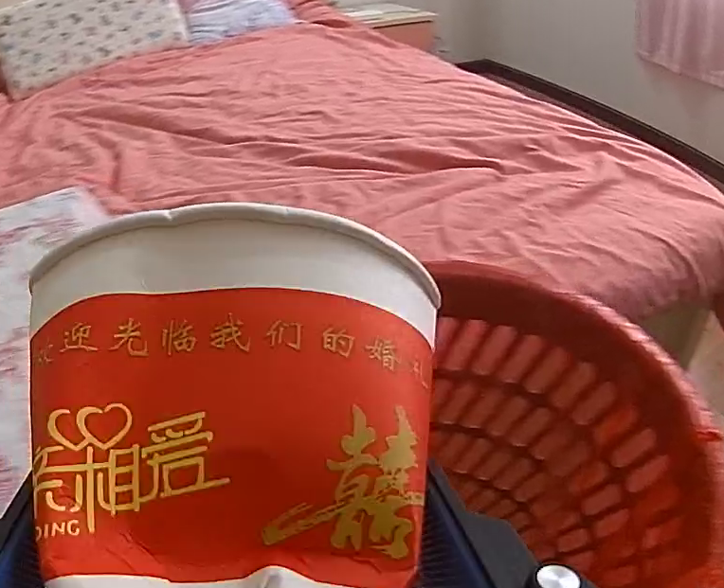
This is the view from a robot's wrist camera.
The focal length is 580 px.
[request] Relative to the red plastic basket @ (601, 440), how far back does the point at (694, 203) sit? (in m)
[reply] Around 0.616m deeper.
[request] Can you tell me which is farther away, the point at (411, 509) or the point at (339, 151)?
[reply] It's the point at (339, 151).
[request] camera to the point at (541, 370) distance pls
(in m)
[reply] The point at (541, 370) sits about 0.355m away.
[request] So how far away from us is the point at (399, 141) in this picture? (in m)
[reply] That's 1.128m.
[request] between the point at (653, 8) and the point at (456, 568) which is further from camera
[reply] The point at (653, 8), it's more distant.
